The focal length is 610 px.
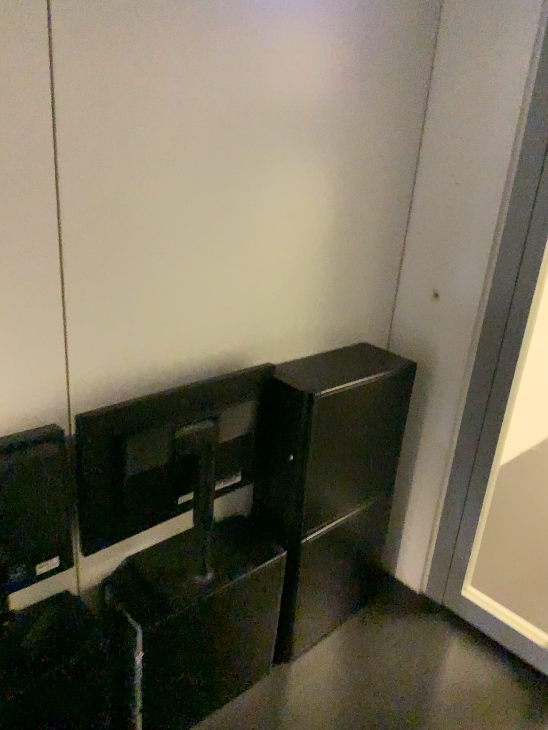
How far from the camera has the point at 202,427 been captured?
1.47m

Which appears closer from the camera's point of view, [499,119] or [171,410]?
[171,410]

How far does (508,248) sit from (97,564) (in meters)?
1.41

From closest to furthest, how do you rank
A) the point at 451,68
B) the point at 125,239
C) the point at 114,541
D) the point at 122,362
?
the point at 125,239 → the point at 122,362 → the point at 114,541 → the point at 451,68

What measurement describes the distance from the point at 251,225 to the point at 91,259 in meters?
0.43

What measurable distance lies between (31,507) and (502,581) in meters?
1.85

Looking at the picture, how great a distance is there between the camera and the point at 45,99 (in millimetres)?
1098

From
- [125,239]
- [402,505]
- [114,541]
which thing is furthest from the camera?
[402,505]

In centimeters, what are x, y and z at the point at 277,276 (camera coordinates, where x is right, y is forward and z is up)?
(1, 164, 22)

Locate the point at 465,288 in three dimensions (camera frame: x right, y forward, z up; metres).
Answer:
(0.58, 1.83, 0.21)

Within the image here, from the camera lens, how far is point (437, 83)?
5.84 ft

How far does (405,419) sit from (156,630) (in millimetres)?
1047

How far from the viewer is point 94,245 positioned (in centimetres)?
125

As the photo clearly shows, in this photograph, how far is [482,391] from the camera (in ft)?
6.25

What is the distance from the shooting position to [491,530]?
268 centimetres

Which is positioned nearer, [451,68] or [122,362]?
[122,362]

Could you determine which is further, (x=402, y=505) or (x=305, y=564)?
(x=402, y=505)

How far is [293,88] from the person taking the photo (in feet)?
4.80

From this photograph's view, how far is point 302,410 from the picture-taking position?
1.62m

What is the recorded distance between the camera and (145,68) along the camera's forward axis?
120 cm

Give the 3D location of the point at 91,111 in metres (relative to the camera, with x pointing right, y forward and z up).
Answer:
(-0.35, 1.16, 0.47)

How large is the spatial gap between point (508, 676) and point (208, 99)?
6.21 ft

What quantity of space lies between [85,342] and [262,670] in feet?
3.93
